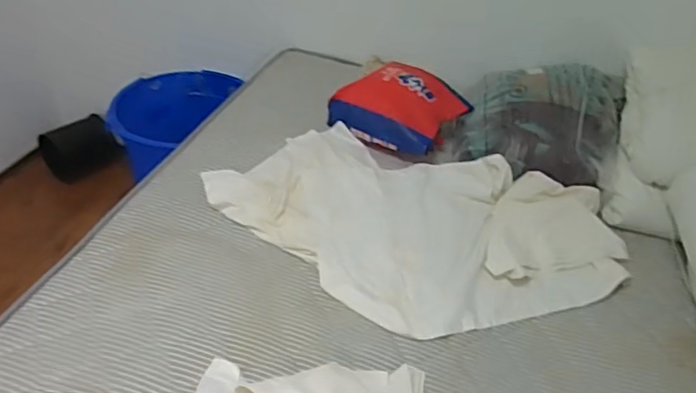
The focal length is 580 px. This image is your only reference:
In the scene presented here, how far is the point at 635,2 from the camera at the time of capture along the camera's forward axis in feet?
6.190

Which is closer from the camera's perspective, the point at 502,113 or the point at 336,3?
the point at 502,113

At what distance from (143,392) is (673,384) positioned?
95.0 centimetres

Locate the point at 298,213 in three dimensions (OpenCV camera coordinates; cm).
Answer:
(-11.3, 3.9, 131.9)

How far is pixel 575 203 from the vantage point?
4.627ft

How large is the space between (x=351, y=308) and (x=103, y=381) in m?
0.475

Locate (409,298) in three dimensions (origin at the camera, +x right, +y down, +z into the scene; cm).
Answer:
(12.7, 21.1, 120.1)

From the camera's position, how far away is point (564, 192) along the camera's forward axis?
1427mm

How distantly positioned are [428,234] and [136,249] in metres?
0.651

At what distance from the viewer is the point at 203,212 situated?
51.36 inches

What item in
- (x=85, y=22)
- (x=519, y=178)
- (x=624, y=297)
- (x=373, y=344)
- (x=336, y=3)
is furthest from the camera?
(x=336, y=3)

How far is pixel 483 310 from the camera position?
1.204 m

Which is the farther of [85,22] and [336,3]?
[336,3]

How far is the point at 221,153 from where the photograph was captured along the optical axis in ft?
4.713

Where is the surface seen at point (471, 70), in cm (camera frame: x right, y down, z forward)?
(50.7, -51.5, 240.0)

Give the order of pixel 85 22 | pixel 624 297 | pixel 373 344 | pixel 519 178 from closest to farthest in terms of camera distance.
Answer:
pixel 373 344, pixel 624 297, pixel 519 178, pixel 85 22

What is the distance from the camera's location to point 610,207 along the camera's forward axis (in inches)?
55.59

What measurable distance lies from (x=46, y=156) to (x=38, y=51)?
0.400 m

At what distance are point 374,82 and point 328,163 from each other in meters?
0.262

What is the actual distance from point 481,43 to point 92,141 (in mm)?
1615

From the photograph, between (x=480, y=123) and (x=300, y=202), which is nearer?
(x=300, y=202)

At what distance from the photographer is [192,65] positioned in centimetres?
252.5

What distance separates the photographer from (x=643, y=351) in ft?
3.704
